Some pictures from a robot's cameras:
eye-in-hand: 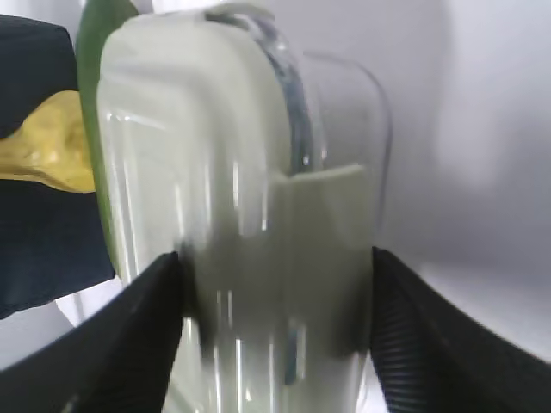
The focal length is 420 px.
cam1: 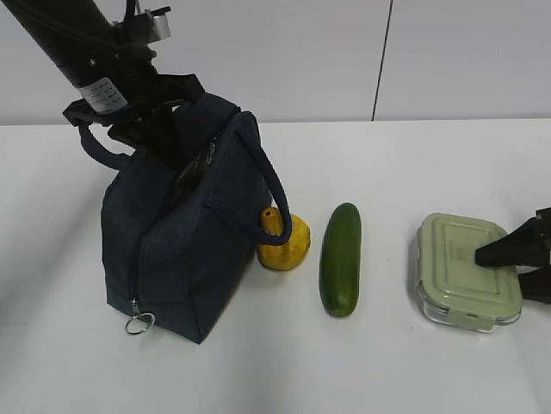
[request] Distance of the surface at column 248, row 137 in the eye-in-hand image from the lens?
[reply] ~9 centimetres
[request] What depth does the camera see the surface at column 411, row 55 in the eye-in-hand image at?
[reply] ~12 centimetres
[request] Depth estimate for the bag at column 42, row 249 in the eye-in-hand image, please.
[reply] ~33 centimetres
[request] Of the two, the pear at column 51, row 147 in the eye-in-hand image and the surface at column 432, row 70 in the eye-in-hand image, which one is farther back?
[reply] the pear at column 51, row 147 in the eye-in-hand image
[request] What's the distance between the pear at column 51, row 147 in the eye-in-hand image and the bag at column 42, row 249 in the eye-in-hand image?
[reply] ~10 centimetres
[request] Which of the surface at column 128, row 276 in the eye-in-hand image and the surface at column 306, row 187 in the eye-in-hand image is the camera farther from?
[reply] the surface at column 128, row 276 in the eye-in-hand image
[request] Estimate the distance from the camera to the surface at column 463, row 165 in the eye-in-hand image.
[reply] ~11 centimetres
